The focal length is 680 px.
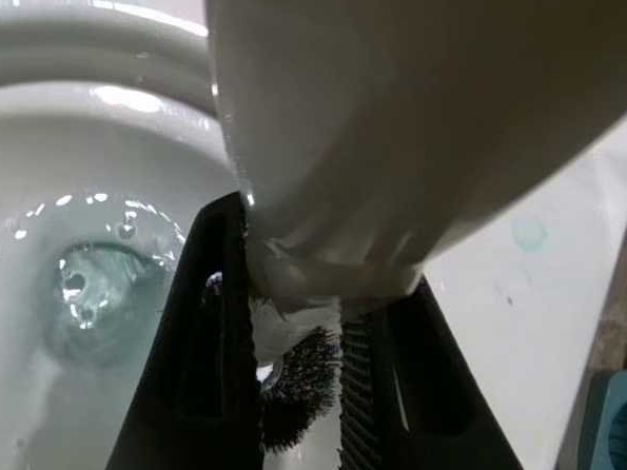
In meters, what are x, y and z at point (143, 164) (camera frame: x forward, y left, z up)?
(0.343, 0.088, 0.036)

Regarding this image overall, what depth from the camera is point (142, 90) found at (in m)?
0.30

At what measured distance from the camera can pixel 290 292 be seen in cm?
10.3

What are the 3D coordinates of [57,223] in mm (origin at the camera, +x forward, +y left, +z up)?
(376, 147, 7)

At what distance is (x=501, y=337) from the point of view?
0.28 metres

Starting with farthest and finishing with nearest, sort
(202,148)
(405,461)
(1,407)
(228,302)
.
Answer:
(1,407) → (202,148) → (228,302) → (405,461)

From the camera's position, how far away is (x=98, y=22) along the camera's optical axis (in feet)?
0.82

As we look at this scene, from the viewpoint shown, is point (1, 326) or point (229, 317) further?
point (1, 326)

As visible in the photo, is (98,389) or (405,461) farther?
(98,389)

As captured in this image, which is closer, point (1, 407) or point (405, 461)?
point (405, 461)

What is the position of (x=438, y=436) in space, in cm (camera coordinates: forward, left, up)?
(8.4, -1.5, -2.4)

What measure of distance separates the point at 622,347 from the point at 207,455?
718mm

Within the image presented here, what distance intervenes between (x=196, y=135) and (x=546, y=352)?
17.9 centimetres

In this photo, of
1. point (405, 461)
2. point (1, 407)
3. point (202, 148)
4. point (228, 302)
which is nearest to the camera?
point (405, 461)

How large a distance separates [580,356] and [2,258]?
11.49 inches

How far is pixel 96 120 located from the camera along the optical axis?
312 millimetres

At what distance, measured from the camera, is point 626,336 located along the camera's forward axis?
72.1 centimetres

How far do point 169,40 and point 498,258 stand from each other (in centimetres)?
15.5

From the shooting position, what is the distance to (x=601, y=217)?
0.974 ft

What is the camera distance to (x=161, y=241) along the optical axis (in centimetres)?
39.7

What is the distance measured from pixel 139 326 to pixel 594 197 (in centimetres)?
26.7

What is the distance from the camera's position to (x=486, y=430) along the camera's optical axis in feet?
0.28

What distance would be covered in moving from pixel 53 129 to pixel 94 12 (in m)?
0.08
